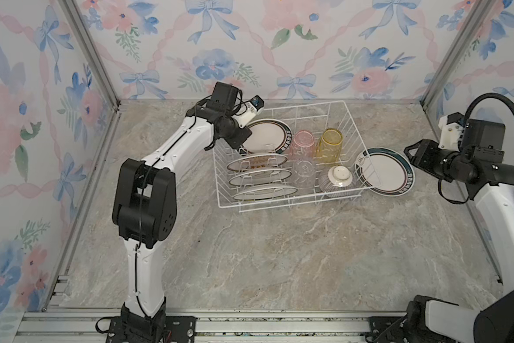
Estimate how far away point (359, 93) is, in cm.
125.0
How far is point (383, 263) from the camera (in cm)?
86.2
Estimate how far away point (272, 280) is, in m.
0.834
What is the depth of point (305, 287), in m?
0.824
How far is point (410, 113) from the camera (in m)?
1.199
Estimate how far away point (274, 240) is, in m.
0.900
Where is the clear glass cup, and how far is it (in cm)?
(232, 228), 92.1 cm
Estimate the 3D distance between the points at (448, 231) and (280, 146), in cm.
53.0
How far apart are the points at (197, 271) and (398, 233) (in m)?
0.561
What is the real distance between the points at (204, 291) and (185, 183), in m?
0.323
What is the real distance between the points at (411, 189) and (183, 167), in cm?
71.6
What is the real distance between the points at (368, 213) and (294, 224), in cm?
22.2
